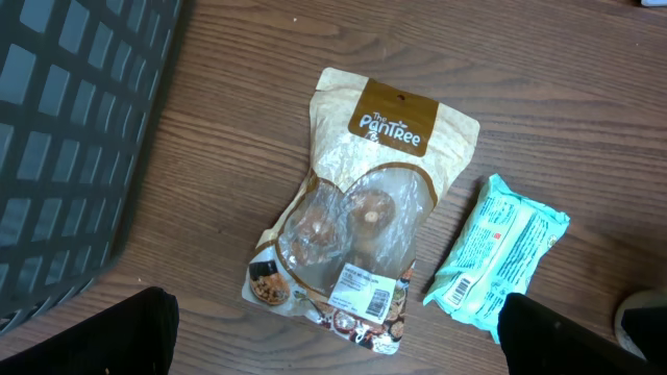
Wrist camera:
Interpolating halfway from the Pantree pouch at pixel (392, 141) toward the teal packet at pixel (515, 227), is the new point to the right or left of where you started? right
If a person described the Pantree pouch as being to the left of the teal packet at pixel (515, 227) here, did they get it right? yes
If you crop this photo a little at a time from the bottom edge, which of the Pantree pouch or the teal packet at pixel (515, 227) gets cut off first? the teal packet
